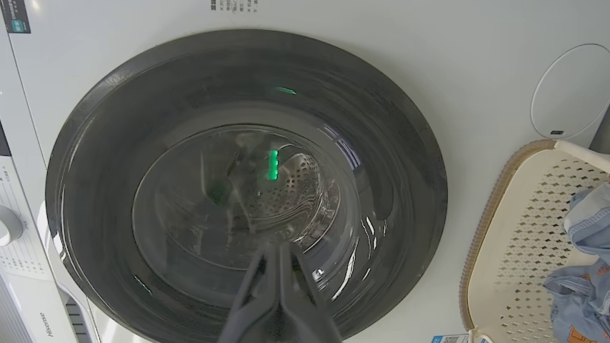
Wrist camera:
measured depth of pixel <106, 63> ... 32 cm
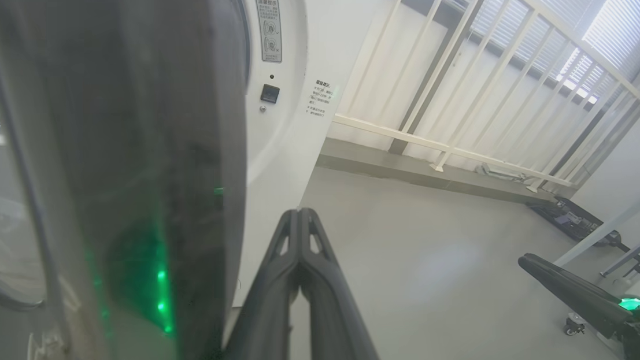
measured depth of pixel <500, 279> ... 102 cm
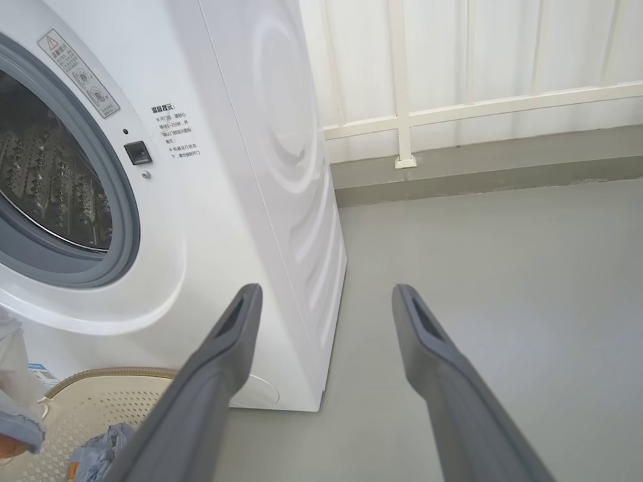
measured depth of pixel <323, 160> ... 63 cm
